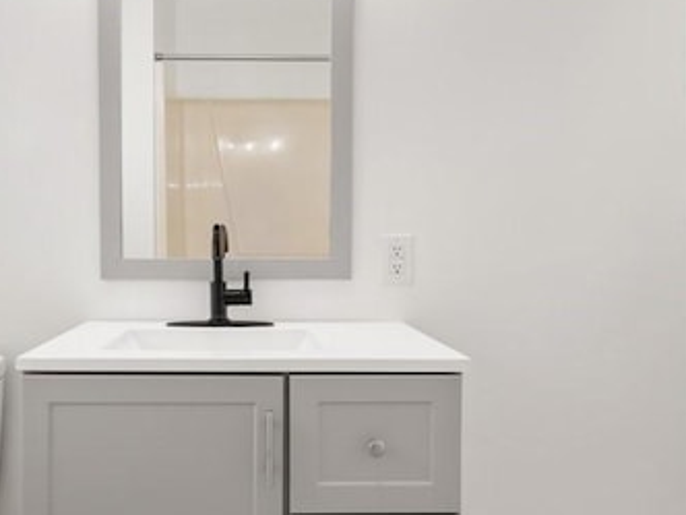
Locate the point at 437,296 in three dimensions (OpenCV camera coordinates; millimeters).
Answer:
(222, 97, 1891)

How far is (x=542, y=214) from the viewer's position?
6.32ft

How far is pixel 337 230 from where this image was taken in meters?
1.84

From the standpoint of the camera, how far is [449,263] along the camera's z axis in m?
1.89

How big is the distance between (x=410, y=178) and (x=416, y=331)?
387 mm

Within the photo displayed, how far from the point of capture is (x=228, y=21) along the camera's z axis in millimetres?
1784

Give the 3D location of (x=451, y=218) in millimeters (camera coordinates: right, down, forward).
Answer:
(255, -95, 1893)

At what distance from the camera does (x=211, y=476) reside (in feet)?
4.24

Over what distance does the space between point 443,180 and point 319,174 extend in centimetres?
30

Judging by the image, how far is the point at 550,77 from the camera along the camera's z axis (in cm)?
192

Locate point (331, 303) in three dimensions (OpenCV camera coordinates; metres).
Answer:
(-0.03, 0.11, 1.86)

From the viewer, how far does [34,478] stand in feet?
4.07

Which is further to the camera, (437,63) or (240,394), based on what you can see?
(437,63)

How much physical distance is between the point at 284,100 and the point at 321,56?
138mm

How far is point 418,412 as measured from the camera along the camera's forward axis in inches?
52.9

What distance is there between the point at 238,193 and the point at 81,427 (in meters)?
0.73

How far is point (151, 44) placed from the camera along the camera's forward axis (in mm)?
1768

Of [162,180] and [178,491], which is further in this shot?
[162,180]

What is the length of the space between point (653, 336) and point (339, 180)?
0.86m

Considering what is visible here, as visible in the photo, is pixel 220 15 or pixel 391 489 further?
pixel 220 15

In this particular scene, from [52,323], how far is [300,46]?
905 millimetres
